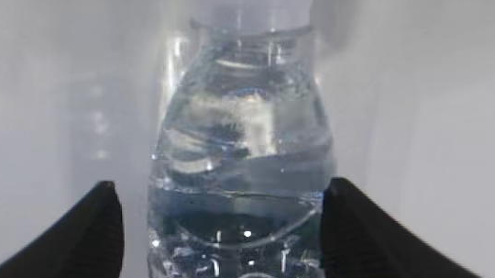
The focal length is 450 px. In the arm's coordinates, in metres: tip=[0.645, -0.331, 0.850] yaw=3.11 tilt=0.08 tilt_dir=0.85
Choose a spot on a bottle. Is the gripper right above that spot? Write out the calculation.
Bottle: pixel (238, 269)
Where the gripper would land: (223, 105)
Offset right in the picture ≈ 0.006 m
Offset up in the picture ≈ -0.020 m
Picture right, in the arm's axes = (cos(yaw), sin(yaw)) = (cos(3.11), sin(3.11)) = (-1.000, 0.032)
Picture up, in the arm's axes = (-sin(yaw), cos(yaw)) = (-0.032, -1.000)
Move = offset right · picture right + offset up · picture up = 0.006 · (-1.000, 0.032) + (-0.020) · (-0.032, -1.000) = (-0.005, 0.020) m
New position = tip + move = (0.645, -0.331) + (-0.005, 0.020) = (0.640, -0.311) m
Distance to move = √((-0.005)² + 0.020²) = 0.021 m
Lined up (within 0.02 m)? 0.021 ≥ 0.02, so no
